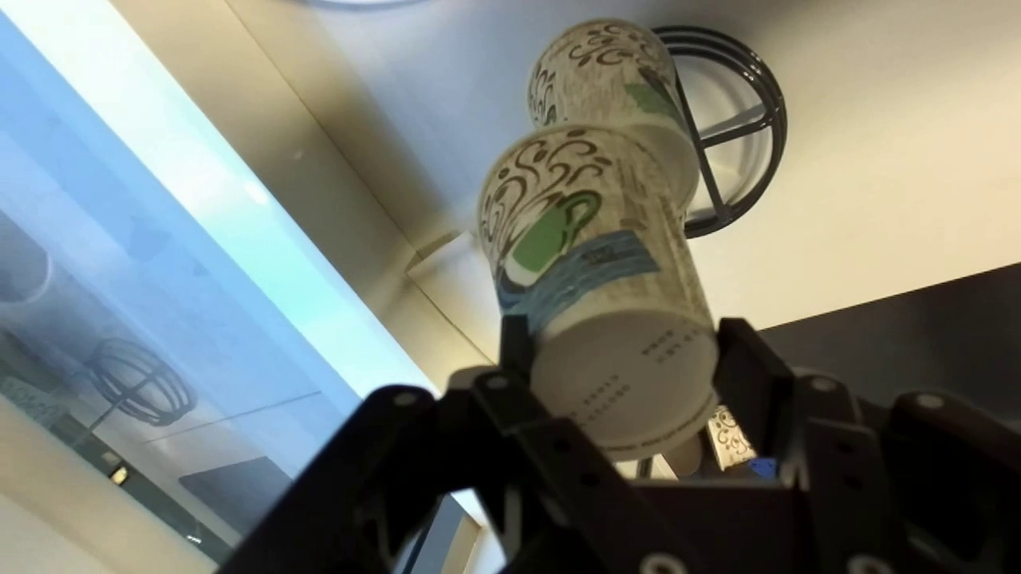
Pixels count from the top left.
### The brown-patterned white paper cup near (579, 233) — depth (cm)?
16.9 cm

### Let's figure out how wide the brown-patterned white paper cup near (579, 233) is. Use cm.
5.2 cm

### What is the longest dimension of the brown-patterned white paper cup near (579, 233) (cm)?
11.5 cm

